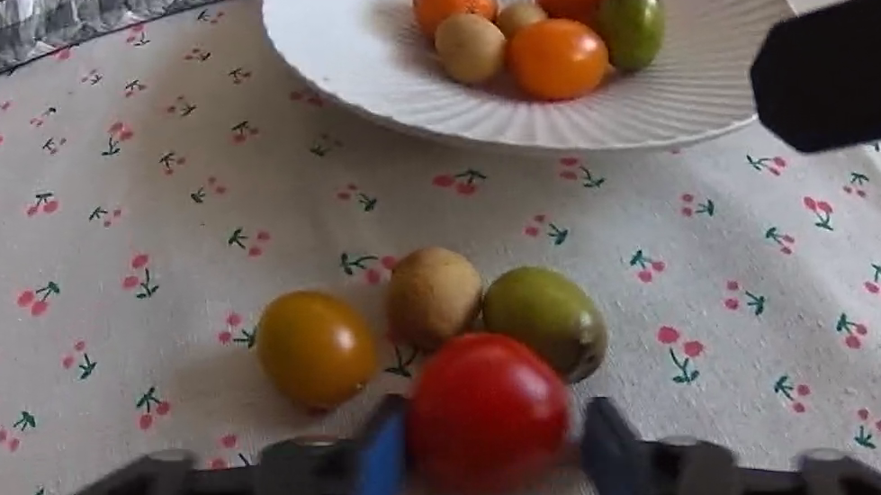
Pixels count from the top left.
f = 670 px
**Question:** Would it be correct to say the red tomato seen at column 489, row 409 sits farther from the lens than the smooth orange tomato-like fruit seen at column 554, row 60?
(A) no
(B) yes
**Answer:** (A) no

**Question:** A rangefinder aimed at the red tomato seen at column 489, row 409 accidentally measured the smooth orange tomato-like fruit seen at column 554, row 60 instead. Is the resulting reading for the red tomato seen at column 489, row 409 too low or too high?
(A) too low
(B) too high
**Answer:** (B) too high

